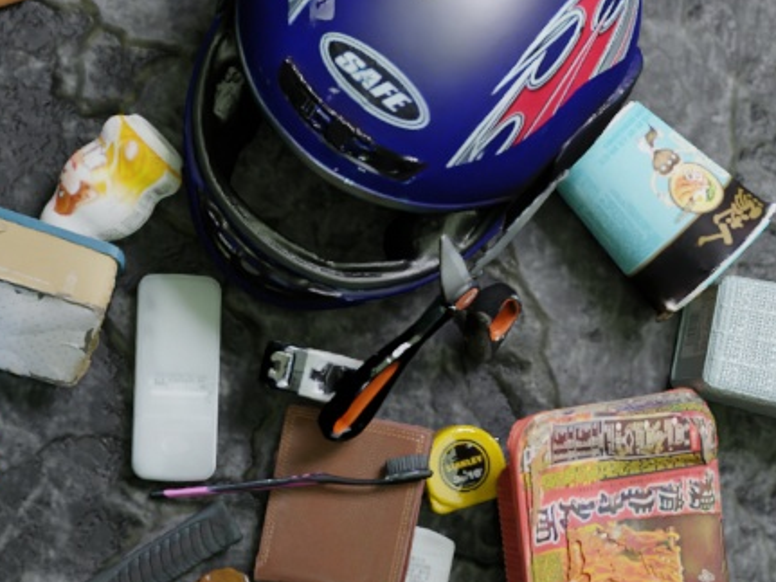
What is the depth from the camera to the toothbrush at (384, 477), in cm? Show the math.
Opposite edges: (165, 499), (428, 466)
True size across the view ≈ 17.2 cm
Size in pixels = √((428 - 165)² + (499 - 466)²) = 265 px
Focal length ≈ 1650 px
Distance = focal length × true size / size in pixels = 1650 × 17.2 / 265 = 107.1 cm
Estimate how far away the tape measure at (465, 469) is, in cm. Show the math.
Opposite edges: (460, 424), (460, 510)
True size across the view ≈ 5.8 cm
Size in pixels = 510 - 424 = 86 px
Distance = focal length × true size / size in pixels = 1650 × 5.8 / 86 = 111.3 cm
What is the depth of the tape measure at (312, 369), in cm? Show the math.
Opposite edges: (267, 347), (357, 370)
True size across the view ≈ 6.1 cm
Size in pixels = √((357 - 267)² + (370 - 347)²) = 93 px
Distance = focal length × true size / size in pixels = 1650 × 6.1 / 93 = 108.2 cm
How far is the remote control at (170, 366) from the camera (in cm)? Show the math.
Opposite edges: (180, 274), (173, 483)
True size across the view ≈ 13.7 cm
Size in pixels = √((180 - 173)² + (483 - 274)²) = 209 px
Distance = focal length × true size / size in pixels = 1650 × 13.7 / 209 = 108.2 cm
